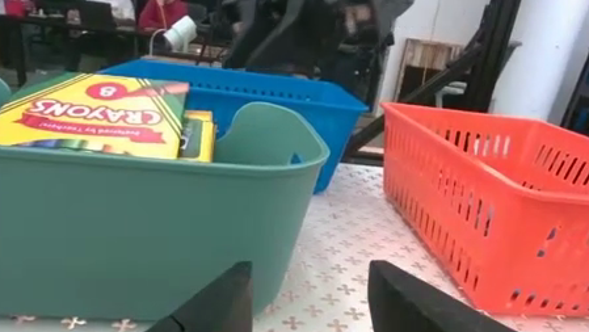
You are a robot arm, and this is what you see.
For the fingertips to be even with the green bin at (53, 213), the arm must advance 25 millimetres.
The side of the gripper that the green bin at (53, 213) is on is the left.
